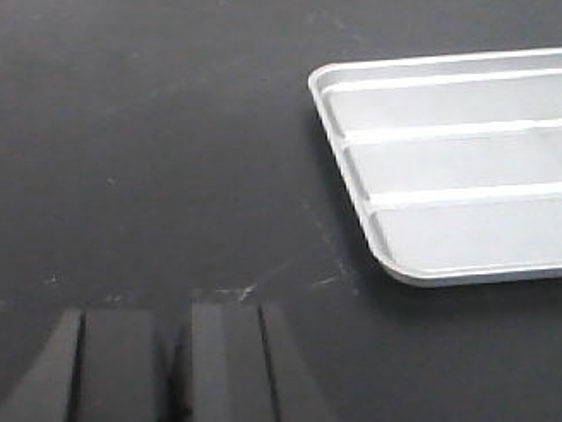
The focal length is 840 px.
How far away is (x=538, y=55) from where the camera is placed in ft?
1.406

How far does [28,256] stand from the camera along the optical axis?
0.318 meters

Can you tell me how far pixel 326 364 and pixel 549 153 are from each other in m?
0.150

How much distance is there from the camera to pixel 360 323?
0.299m

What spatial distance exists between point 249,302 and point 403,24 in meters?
0.221

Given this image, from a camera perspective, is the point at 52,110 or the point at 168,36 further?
the point at 168,36

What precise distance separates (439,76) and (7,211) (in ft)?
0.705

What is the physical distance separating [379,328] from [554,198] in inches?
3.98

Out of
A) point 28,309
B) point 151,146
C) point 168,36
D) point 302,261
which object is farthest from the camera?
point 168,36

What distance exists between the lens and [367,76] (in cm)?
41.3

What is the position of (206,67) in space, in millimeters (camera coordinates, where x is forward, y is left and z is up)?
(430, 38, 73)

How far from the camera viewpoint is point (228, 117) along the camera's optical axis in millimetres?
395

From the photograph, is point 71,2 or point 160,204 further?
point 71,2

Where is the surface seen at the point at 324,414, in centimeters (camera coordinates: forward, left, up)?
(9.5, -0.4, -2.2)

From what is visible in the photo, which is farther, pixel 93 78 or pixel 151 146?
pixel 93 78

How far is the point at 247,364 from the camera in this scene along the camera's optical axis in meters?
0.101

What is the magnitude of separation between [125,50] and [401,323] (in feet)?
0.735

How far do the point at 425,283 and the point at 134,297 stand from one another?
10.3cm

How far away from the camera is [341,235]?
0.333 m

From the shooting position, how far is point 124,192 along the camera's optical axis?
34.9cm

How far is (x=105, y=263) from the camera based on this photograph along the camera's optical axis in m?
0.316

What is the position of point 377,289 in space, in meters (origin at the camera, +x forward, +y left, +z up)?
(0.312, -0.034, -0.028)

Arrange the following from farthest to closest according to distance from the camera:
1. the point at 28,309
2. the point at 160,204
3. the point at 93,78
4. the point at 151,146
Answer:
the point at 93,78
the point at 151,146
the point at 160,204
the point at 28,309
